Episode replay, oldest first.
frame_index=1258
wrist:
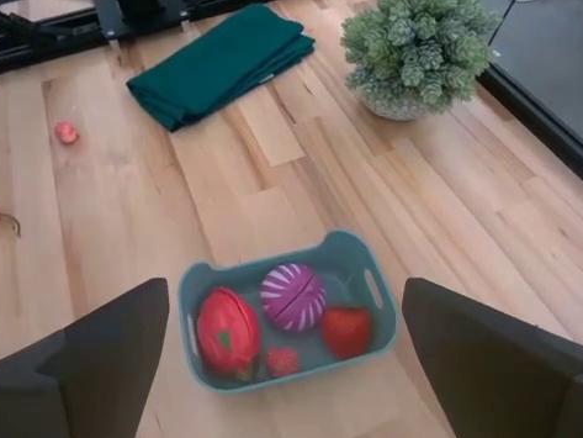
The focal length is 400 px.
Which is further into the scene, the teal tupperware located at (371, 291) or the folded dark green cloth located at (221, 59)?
folded dark green cloth

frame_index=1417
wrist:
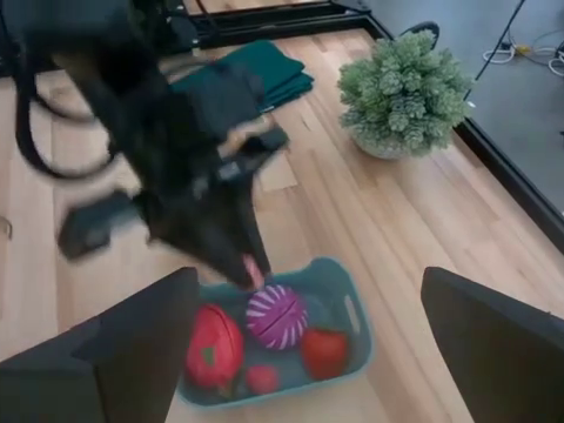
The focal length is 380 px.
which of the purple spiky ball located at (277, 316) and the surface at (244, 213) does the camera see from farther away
purple spiky ball located at (277, 316)

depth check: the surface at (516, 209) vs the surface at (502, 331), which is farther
surface at (516, 209)

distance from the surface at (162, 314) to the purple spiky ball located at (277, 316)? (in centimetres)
24.8

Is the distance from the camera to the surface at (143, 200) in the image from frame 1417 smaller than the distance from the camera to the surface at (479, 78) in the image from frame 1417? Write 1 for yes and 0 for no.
1

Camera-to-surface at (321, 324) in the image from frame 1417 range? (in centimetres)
35.0

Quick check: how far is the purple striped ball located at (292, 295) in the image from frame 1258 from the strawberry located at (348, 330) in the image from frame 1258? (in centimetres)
5.0

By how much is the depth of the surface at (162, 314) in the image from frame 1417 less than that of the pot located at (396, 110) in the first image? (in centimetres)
36.8

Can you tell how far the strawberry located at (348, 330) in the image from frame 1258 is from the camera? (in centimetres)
31.4

